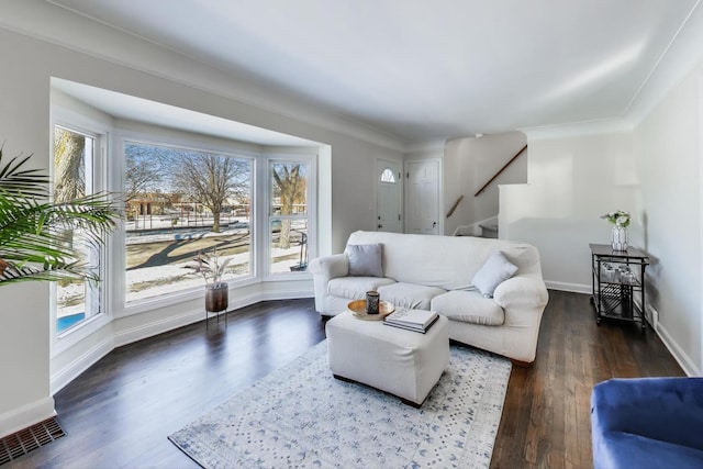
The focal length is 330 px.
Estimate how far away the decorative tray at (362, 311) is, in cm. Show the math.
Opposite edges: (346, 306), (394, 310)
Actual size ≈ 34.7 cm
Apparent size = √((394 - 346)² + (310 - 306)²) = 48 px
Depth = focal length · actual size / apparent size = 330 · 34.7 / 48 = 238.6 cm
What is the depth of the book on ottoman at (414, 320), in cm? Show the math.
Opposite edges: (383, 322), (439, 315)
Actual size ≈ 37.8 cm
Apparent size = √((439 - 383)² + (322 - 315)²) = 56 px
Depth = focal length · actual size / apparent size = 330 · 37.8 / 56 = 222.7 cm
